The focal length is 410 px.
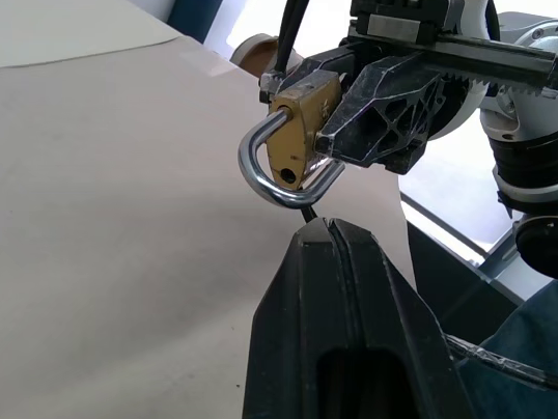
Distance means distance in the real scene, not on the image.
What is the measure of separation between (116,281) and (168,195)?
9.0 cm

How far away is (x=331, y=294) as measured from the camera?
0.067 meters

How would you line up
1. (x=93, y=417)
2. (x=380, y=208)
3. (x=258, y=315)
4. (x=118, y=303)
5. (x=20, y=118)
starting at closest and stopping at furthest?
(x=258, y=315), (x=93, y=417), (x=118, y=303), (x=20, y=118), (x=380, y=208)

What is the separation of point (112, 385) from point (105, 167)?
15.6 cm

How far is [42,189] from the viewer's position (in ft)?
0.761

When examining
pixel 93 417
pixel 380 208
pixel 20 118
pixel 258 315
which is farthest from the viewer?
pixel 380 208

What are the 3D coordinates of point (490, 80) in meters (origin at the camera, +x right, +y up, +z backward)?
(0.073, 0.045, -0.138)

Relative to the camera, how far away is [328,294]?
0.219ft

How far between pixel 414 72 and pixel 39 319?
17.6 centimetres

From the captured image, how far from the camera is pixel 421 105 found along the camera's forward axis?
0.138 metres

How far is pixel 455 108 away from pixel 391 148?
0.166 feet

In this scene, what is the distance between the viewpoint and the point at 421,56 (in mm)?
143

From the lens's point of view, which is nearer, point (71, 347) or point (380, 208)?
point (71, 347)

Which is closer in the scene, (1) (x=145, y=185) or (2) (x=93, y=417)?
(2) (x=93, y=417)

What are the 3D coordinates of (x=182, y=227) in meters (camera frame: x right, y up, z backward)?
(-0.061, -0.012, -0.261)

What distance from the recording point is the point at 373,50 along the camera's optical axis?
0.157m

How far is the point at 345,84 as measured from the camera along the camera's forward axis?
14.8 centimetres

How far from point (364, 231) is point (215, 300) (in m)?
0.158

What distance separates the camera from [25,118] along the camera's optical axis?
277mm

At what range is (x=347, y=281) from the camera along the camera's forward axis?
0.227 ft

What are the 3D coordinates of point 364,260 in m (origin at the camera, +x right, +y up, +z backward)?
(0.016, -0.009, -0.074)

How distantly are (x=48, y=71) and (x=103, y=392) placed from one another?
0.292m
